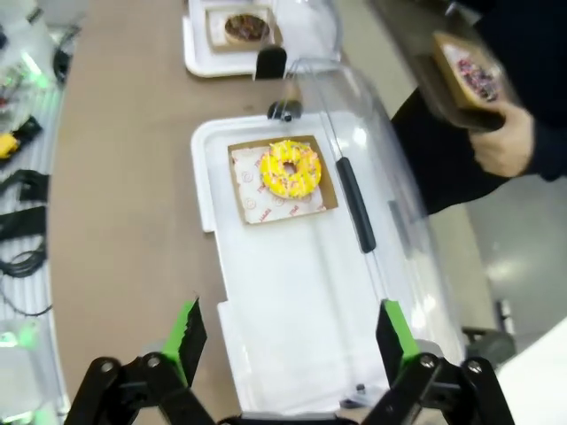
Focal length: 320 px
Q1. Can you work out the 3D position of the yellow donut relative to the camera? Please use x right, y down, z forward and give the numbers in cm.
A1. 1.3, -4.7, 46.5

